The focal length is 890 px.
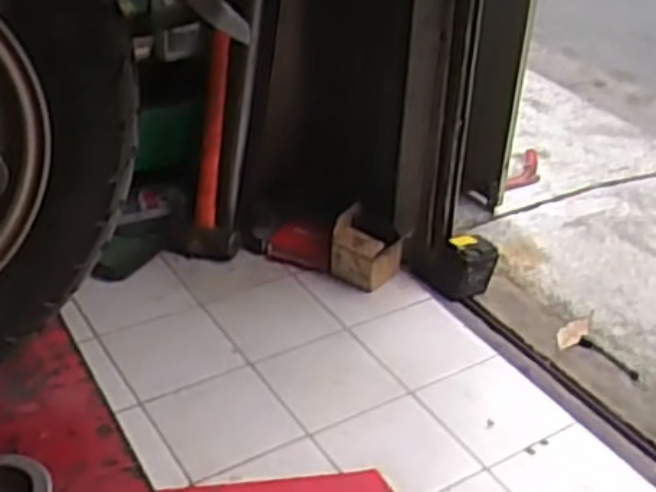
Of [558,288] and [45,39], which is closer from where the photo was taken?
[45,39]

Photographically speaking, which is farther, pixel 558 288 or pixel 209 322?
pixel 558 288

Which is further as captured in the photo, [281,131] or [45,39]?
[281,131]

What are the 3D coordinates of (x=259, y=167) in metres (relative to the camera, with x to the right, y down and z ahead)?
(-0.149, -0.172, 1.964)

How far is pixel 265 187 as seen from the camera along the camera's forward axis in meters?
1.964

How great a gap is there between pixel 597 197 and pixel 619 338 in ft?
2.178

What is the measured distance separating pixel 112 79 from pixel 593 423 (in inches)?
47.00

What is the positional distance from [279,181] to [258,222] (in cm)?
11.0

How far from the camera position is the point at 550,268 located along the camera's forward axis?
81.00 inches

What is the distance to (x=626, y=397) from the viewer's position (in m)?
1.661

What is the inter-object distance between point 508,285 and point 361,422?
623 millimetres

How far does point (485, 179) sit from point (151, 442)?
115.7cm

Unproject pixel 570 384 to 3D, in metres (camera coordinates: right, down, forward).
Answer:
(0.454, 0.260, 1.657)

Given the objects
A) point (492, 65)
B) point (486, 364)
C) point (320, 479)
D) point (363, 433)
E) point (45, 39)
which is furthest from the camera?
point (492, 65)

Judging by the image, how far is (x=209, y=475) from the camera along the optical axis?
1.397 metres

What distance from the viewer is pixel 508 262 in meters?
2.068

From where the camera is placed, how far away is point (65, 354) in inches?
32.07

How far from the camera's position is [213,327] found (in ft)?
5.639

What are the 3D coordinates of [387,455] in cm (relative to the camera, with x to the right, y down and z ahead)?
(9.6, 33.7, 143.4)

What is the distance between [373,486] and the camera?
134.3cm

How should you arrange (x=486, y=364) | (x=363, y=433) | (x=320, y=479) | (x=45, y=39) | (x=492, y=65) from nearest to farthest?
1. (x=45, y=39)
2. (x=320, y=479)
3. (x=363, y=433)
4. (x=486, y=364)
5. (x=492, y=65)

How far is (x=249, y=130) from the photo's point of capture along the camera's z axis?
195.3 cm

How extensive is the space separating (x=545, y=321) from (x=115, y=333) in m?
0.875
